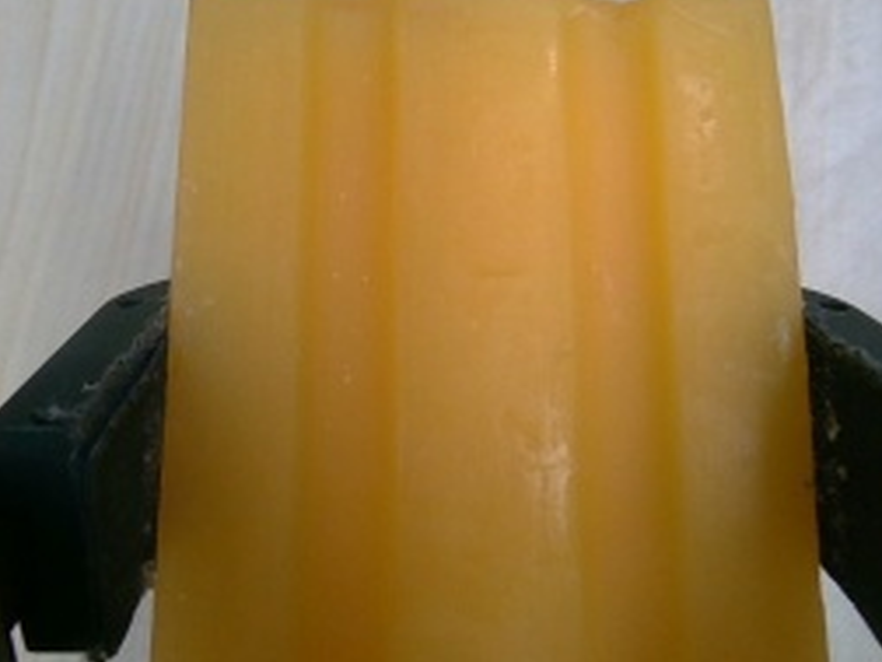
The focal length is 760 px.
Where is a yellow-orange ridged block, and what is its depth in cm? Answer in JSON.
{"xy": [488, 499], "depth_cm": 7.7}
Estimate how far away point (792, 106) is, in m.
0.206
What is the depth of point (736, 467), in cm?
7.8
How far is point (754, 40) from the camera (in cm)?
8.5
